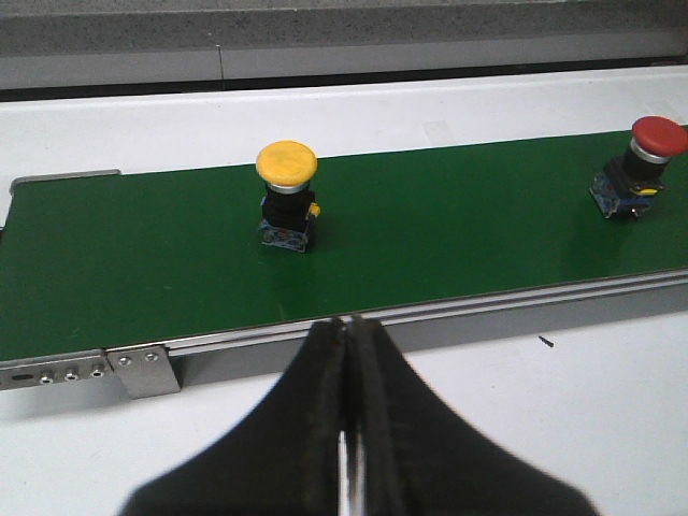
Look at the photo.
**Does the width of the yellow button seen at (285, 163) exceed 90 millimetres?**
No.

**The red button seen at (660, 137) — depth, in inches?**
About 14.1 inches.

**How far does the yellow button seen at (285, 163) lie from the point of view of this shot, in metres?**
About 0.318 metres.

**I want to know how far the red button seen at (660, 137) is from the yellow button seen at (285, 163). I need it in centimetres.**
About 25.2 centimetres.

